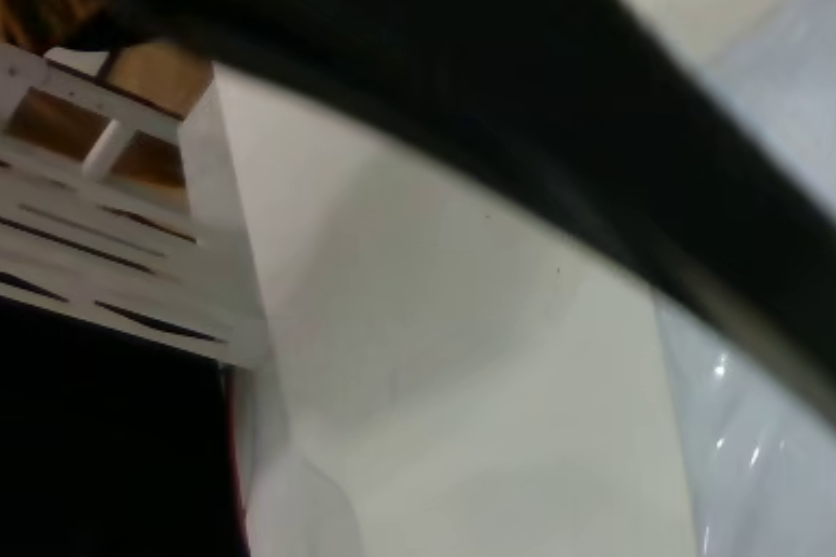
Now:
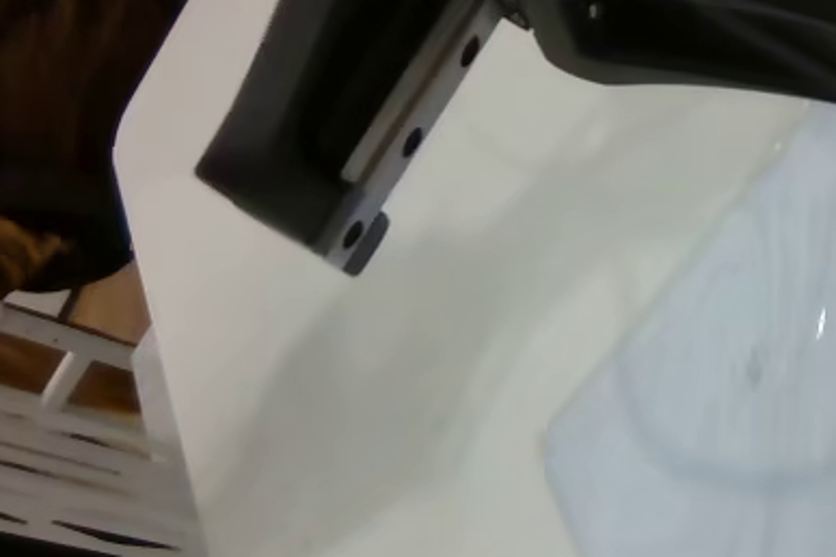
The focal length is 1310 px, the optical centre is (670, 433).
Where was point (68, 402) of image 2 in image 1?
[110, 172]
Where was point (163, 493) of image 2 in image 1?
[208, 281]
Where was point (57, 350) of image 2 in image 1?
[101, 117]
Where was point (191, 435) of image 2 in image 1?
[262, 242]
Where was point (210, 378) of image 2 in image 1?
[286, 181]
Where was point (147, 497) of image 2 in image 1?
[193, 284]
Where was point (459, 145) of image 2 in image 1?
out of view
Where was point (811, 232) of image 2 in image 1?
out of view
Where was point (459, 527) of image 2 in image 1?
[577, 393]
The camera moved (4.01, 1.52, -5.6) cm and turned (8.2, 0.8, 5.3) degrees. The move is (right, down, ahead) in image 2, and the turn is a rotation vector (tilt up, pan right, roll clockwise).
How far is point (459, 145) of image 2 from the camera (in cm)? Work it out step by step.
Match in image 1: out of view, so can't triangulate
Estimated depth ≈ 50.8 cm
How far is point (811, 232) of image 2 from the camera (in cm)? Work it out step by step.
Match in image 1: out of view, so can't triangulate
Estimated depth ≈ 36.1 cm
